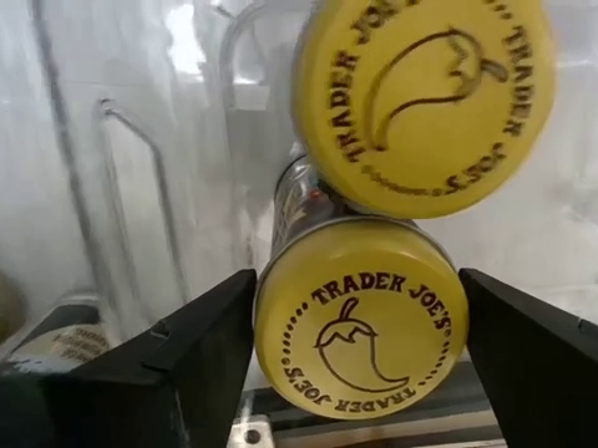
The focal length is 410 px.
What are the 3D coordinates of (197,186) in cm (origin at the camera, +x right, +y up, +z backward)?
(-4.7, 1.8, -19.6)

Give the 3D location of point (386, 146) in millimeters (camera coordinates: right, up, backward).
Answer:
(16, 14, -74)

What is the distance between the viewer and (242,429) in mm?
221

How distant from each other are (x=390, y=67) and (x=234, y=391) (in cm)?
7.3

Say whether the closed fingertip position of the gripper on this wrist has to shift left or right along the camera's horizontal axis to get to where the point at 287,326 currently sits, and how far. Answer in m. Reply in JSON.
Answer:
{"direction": "left", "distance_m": 0.021}

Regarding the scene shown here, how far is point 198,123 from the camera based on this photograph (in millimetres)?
186

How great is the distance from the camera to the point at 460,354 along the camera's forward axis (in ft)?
0.298

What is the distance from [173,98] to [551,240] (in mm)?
201

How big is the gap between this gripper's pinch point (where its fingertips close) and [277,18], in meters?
0.125

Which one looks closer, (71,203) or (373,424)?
(71,203)

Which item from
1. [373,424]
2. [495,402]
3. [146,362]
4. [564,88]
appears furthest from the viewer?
[373,424]

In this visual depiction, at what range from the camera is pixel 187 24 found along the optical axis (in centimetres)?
17.2

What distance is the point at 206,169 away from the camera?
0.633 feet

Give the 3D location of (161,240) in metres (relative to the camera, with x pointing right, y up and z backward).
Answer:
(-0.067, -0.008, -0.205)

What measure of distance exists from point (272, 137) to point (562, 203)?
152mm

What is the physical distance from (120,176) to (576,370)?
0.189 metres

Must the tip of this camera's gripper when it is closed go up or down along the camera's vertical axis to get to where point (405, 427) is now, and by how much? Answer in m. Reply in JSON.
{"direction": "down", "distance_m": 0.104}

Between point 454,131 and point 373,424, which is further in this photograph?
point 373,424

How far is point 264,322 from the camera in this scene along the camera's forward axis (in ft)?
0.286

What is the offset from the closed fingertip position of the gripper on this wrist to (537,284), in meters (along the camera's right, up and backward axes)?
(0.114, -0.015, -0.107)

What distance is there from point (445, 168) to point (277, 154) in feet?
0.404

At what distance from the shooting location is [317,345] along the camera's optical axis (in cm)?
8.8

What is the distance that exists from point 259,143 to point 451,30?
0.130 meters

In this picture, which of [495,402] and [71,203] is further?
[71,203]

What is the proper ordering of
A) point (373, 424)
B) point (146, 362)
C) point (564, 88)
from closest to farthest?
point (146, 362)
point (564, 88)
point (373, 424)

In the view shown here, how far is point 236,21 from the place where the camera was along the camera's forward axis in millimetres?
171

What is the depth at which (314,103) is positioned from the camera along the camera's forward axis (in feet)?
0.235
